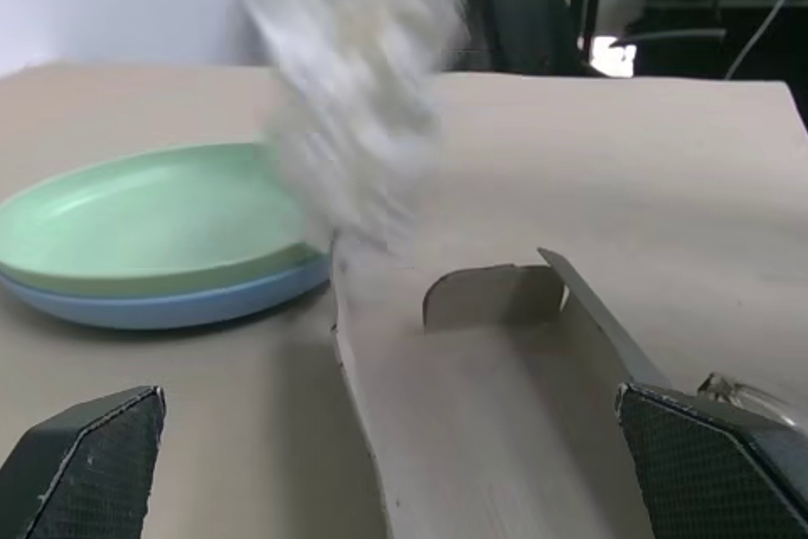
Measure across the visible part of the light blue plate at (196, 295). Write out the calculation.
Actual size ≈ 11.5 cm
Edges: (27, 303), (308, 290)
Size in pixels = √((308 − 27)² + (303 − 290)²) = 281 px
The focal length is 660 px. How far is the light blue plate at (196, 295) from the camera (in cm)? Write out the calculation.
Depth = focal length × actual size ÷ size in pixels = 660 × 11.5 ÷ 281 = 27.0 cm
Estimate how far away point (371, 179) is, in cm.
21.8
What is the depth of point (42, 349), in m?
0.275
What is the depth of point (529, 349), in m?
0.251
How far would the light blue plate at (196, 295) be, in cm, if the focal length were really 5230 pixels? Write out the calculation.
Depth = focal length × actual size ÷ size in pixels = 5230 × 11.5 ÷ 281 = 214.0 cm
